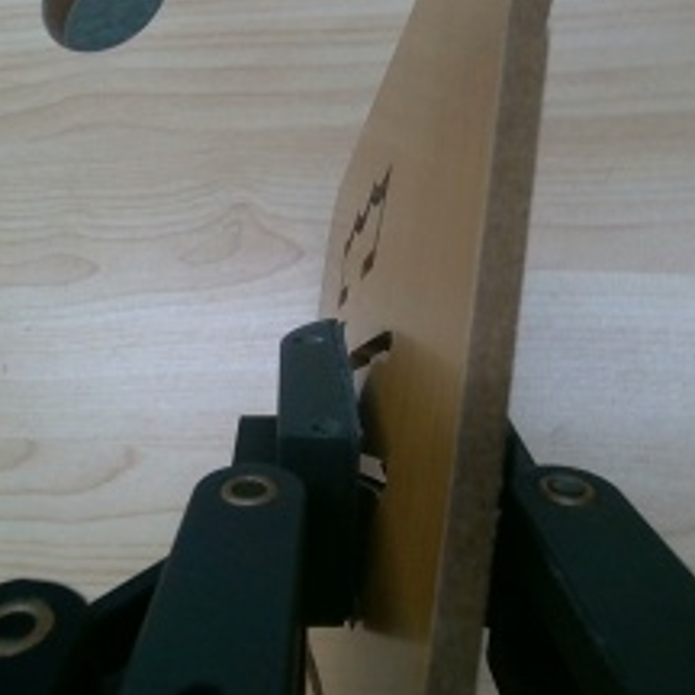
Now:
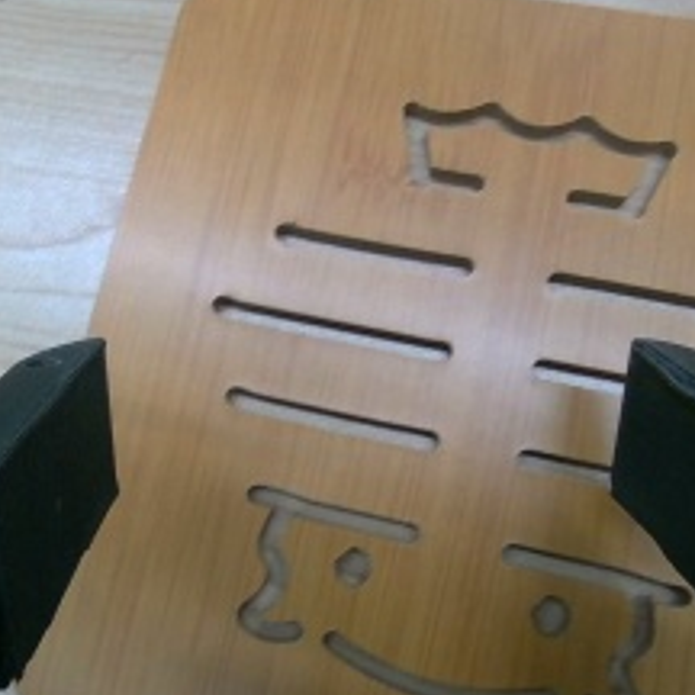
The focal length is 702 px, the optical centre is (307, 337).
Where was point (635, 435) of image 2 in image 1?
on the gripper
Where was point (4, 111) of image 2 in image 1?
[45, 404]
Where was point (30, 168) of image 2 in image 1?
[69, 439]
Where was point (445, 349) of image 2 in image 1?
hidden
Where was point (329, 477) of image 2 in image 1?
hidden
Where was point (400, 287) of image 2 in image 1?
hidden
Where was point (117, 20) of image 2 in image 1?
[102, 328]
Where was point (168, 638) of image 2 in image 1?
out of view
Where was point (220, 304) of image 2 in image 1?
hidden
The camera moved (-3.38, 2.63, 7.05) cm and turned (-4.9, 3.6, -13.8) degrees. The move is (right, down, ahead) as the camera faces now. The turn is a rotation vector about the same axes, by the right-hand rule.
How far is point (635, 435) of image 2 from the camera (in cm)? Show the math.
Match in image 1: it moves with the camera, so can't triangulate
Depth by eye ≈ 8.6 cm
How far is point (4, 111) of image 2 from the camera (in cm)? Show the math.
Match in image 1: (45, 404)
Lens distortion: small
Without the rotation = (45, 404) rotated by (4.9, -3.6, 13.8) degrees = (-7, 274)
Disparity in y = 274 - 111 = 163 px
Pixels from centre = 274 - 337 = -63 px
Depth = (focal length * move down - pixels from centre * move ahead) / disparity = (702 * 2.63 - (-63) * 7.05) / 163 = (1846.26 - (-444.15)) / 163 = 2290.41 / 163 = 14.1 cm
